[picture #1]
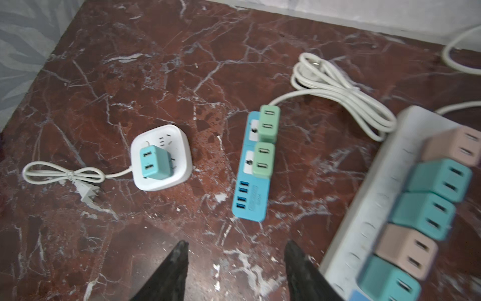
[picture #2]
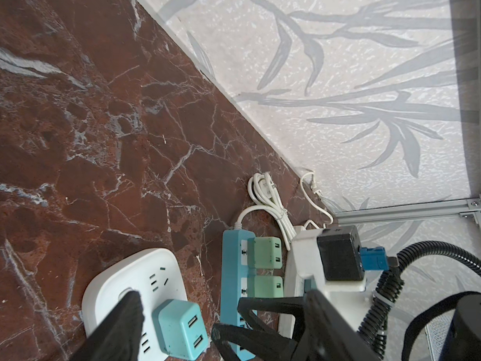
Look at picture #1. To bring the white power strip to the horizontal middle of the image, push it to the left.
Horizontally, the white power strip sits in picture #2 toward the left.
